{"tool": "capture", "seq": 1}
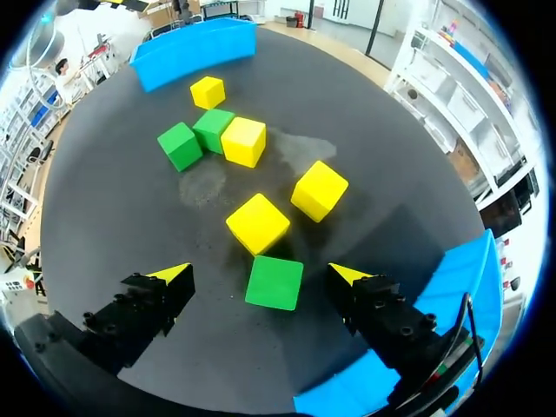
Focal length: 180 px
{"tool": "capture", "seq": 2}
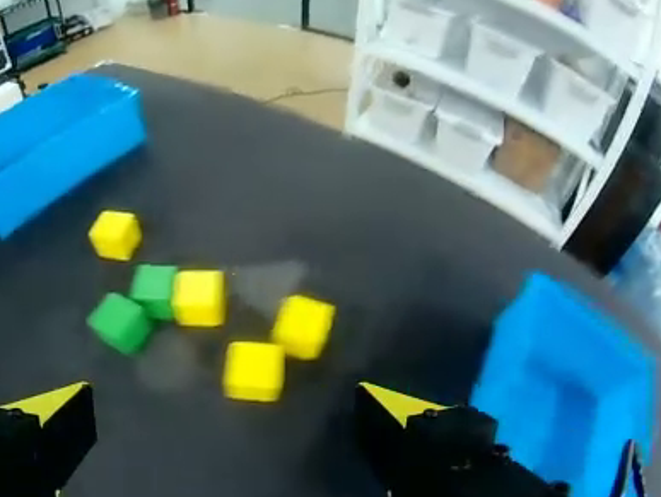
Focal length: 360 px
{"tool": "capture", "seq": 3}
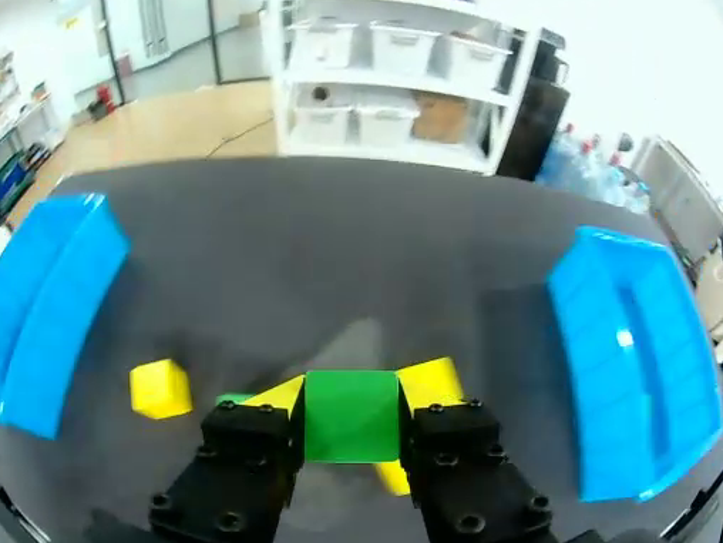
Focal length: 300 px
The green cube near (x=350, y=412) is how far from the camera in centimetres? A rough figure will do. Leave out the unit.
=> 10
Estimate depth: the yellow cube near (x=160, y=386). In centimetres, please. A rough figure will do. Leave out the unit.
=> 15
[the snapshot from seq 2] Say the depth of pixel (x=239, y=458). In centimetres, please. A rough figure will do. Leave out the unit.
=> 20
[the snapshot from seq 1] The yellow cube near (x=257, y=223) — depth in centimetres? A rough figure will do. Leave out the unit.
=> 11
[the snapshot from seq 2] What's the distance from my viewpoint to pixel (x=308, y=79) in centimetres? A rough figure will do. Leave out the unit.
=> 212
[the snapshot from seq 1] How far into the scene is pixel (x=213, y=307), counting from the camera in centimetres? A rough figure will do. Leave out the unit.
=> 12
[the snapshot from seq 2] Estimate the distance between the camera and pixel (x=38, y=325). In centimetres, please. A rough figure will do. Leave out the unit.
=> 22
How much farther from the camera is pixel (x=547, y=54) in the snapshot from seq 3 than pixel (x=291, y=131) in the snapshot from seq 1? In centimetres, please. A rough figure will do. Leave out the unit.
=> 83
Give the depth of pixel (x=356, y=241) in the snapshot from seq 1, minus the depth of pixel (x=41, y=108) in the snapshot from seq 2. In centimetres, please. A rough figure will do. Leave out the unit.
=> -21
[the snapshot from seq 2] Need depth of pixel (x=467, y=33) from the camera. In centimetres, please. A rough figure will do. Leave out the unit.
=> 121
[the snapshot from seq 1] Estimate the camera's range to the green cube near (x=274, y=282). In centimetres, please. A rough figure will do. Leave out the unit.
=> 10
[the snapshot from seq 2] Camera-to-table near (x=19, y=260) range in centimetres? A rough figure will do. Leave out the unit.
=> 25
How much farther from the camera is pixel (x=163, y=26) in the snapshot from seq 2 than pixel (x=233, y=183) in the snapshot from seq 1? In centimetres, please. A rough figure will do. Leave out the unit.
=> 265
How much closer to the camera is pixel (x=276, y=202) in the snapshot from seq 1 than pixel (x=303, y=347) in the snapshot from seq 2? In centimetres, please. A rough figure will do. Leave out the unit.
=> 9
